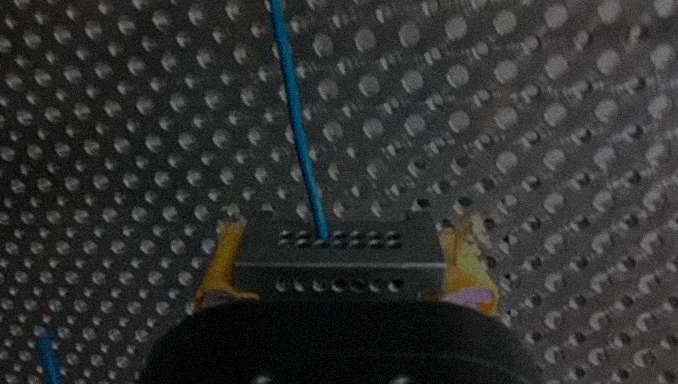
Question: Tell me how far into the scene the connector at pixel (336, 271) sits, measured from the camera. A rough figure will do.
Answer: Approximately 115 mm.

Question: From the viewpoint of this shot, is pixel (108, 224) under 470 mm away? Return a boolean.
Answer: True

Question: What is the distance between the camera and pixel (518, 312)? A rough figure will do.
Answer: Approximately 274 mm.

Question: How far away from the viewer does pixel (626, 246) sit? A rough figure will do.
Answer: Approximately 251 mm.

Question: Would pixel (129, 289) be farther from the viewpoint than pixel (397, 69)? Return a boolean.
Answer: True

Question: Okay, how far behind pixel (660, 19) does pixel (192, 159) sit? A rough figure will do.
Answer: Approximately 74 mm.

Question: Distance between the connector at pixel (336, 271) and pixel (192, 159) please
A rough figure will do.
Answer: Approximately 198 mm.

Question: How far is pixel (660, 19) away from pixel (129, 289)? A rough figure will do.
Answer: Approximately 304 mm.

